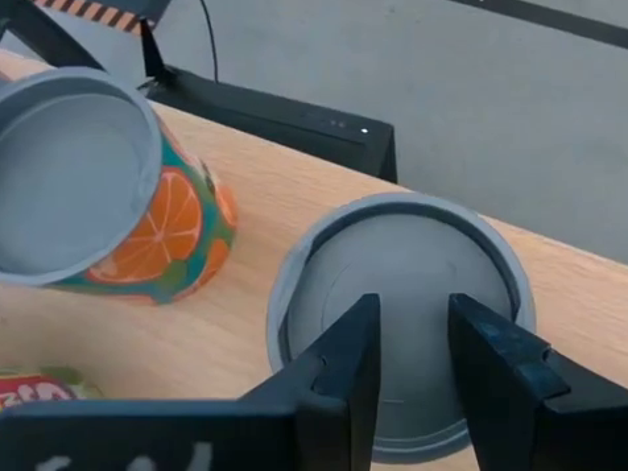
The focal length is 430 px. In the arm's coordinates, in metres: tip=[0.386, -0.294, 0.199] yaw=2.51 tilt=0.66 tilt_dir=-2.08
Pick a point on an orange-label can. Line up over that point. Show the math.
Orange-label can: pixel (93, 194)
Going straight down, the gripper lands at: (420, 308)
Offset right in the image ≈ -0.089 m
Offset up in the image ≈ 0.032 m
Image right, in the arm's axes = (cos(yaw), sin(yaw)) = (cos(2.51), sin(2.51)) = (-0.807, 0.590)
Image up, in the arm's axes = (-sin(yaw), cos(yaw)) = (-0.590, -0.807)
Move = offset right × image right + offset up × image up = -0.089 × (-0.807, 0.590) + 0.032 × (-0.590, -0.807) = (0.053, -0.078) m
Goal = tip + move = (0.386, -0.294) + (0.053, -0.078) = (0.439, -0.372) m
Length of the move = √(0.053² + (-0.078)²) = 0.094 m
Lined up before the move (within 0.02 m)? 0.094 ≥ 0.02, so no
